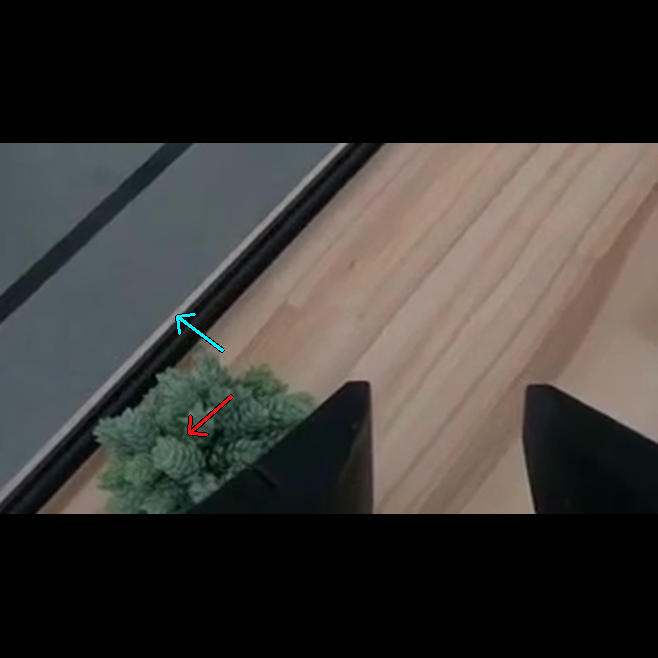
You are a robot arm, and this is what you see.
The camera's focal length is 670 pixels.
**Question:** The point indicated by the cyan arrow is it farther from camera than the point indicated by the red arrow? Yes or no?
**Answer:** yes

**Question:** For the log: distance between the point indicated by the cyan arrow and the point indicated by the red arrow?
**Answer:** Around 20.8 cm.

